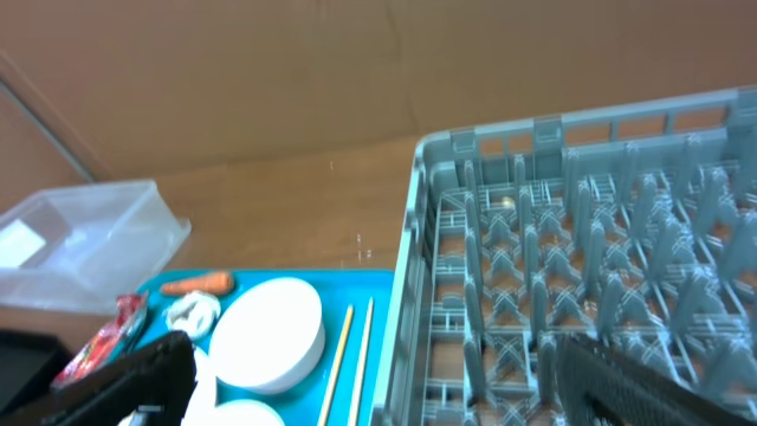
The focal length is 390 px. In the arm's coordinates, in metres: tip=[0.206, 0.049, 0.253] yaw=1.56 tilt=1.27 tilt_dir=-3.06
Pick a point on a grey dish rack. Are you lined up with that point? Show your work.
Grey dish rack: pixel (574, 236)
Going straight down, the gripper lands: below the image
Gap right in the image ~ 0.149 m
Gap up in the image ~ 0.241 m
Image right, in the arm's axes = (cos(yaw), sin(yaw)) = (cos(1.56), sin(1.56)) = (0.011, 1.000)
Image up, in the arm's axes = (-sin(yaw), cos(yaw)) = (-1.000, 0.011)
Move = gap right * image right + gap up * image up = 0.149 * (0.011, 1.000) + 0.241 * (-1.000, 0.011) = (-0.239, 0.152) m
New position = tip + move = (0.206, 0.049) + (-0.239, 0.152) = (-0.033, 0.201) m
Length of the move = sqrt((-0.239)**2 + 0.152**2) = 0.283 m
Lined up (within 0.02 m)? 0.283 >= 0.02, so no
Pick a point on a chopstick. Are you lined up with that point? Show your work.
Chopstick: pixel (369, 315)
Going straight down, the gripper lands: below the image
Gap right in the image ~ -0.080 m
Gap up in the image ~ 0.185 m
Image right, in the arm's axes = (cos(yaw), sin(yaw)) = (cos(1.56), sin(1.56)) = (0.011, 1.000)
Image up, in the arm's axes = (-sin(yaw), cos(yaw)) = (-1.000, 0.011)
Move = gap right * image right + gap up * image up = -0.080 * (0.011, 1.000) + 0.185 * (-1.000, 0.011) = (-0.186, -0.078) m
New position = tip + move = (0.206, 0.049) + (-0.186, -0.078) = (0.020, -0.029) m
Length of the move = sqrt((-0.186)**2 + (-0.078)**2) = 0.202 m
Lined up (within 0.02 m)? 0.202 >= 0.02, so no
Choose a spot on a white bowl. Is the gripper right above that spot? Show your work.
White bowl: pixel (269, 335)
Going straight down, the gripper lands: below the image
Gap right in the image ~ -0.173 m
Gap up in the image ~ 0.151 m
Image right, in the arm's axes = (cos(yaw), sin(yaw)) = (cos(1.56), sin(1.56)) = (0.011, 1.000)
Image up, in the arm's axes = (-sin(yaw), cos(yaw)) = (-1.000, 0.011)
Move = gap right * image right + gap up * image up = -0.173 * (0.011, 1.000) + 0.151 * (-1.000, 0.011) = (-0.153, -0.171) m
New position = tip + move = (0.206, 0.049) + (-0.153, -0.171) = (0.053, -0.122) m
Length of the move = sqrt((-0.153)**2 + (-0.171)**2) = 0.229 m
Lined up (within 0.02 m)? 0.229 >= 0.02, so no
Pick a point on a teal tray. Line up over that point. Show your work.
Teal tray: pixel (345, 288)
Going straight down, the gripper lands: below the image
Gap right in the image ~ -0.112 m
Gap up in the image ~ 0.231 m
Image right, in the arm's axes = (cos(yaw), sin(yaw)) = (cos(1.56), sin(1.56)) = (0.011, 1.000)
Image up, in the arm's axes = (-sin(yaw), cos(yaw)) = (-1.000, 0.011)
Move = gap right * image right + gap up * image up = -0.112 * (0.011, 1.000) + 0.231 * (-1.000, 0.011) = (-0.232, -0.109) m
New position = tip + move = (0.206, 0.049) + (-0.232, -0.109) = (-0.026, -0.060) m
Length of the move = sqrt((-0.232)**2 + (-0.109)**2) = 0.256 m
Lined up before the move (within 0.02 m)? 0.256 >= 0.02, so no
